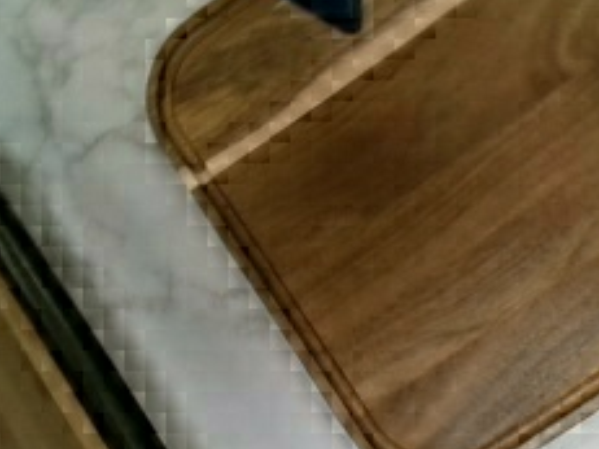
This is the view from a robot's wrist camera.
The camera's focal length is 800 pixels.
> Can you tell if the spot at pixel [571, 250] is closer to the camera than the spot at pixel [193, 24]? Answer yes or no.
Yes.
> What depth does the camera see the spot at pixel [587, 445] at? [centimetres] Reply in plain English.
The estimated depth of the spot at pixel [587, 445] from the camera is 40.7 cm.
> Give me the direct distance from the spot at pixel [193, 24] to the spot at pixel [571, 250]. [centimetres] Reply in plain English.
The Euclidean distance from the spot at pixel [193, 24] to the spot at pixel [571, 250] measures 25.9 cm.
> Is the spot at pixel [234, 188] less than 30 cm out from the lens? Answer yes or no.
No.
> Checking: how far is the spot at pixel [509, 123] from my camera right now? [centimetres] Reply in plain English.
As far as I can tell, the spot at pixel [509, 123] is 43.0 cm from the camera.
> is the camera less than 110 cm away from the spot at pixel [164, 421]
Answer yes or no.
Yes.
